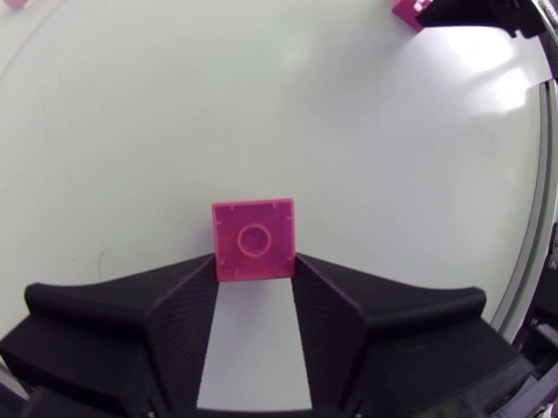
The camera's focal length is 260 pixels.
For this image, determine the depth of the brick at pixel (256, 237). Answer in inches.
roughly 4.2 in

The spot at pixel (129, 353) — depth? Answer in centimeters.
roughly 3.5 cm

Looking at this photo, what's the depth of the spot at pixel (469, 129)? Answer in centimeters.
roughly 17.7 cm

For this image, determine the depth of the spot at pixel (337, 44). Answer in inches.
roughly 5.9 in

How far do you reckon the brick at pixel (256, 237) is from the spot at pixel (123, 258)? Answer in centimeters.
roughly 7.7 cm

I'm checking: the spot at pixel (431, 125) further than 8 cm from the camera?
yep

